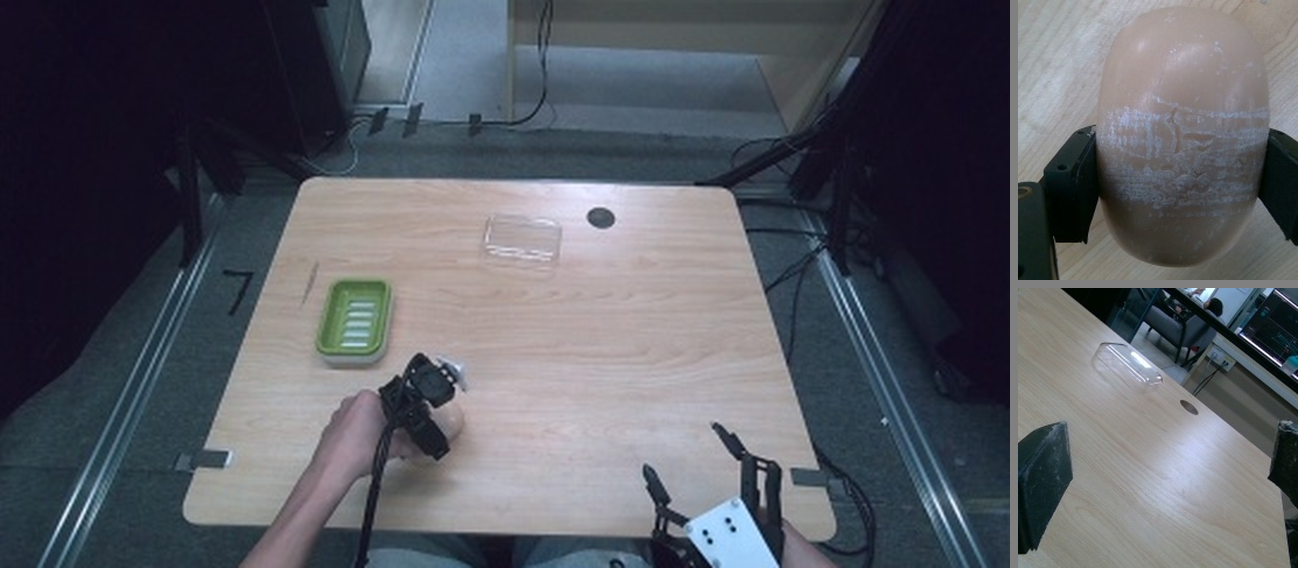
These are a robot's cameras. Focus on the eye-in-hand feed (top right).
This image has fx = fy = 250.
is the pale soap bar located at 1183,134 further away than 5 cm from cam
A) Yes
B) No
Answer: A
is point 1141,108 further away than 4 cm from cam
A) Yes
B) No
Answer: A
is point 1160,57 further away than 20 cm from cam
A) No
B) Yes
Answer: A
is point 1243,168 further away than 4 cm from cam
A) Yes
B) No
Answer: A
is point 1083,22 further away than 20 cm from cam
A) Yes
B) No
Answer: B
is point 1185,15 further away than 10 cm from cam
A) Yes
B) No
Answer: B
